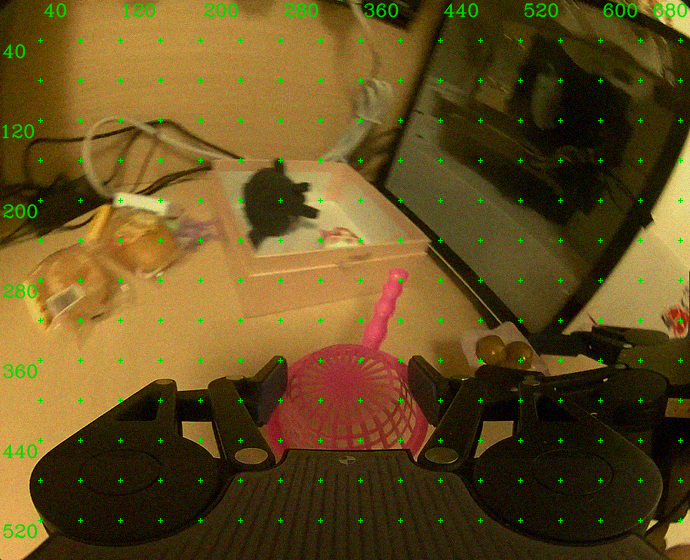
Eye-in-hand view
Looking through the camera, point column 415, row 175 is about 44.5 cm away.
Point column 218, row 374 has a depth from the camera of 22.9 cm.
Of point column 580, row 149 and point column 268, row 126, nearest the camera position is point column 580, row 149.
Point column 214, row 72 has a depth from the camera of 33.6 cm.
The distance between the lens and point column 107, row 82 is 26.4 cm.
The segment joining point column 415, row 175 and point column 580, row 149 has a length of 24.4 cm.
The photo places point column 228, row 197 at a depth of 29.5 cm.
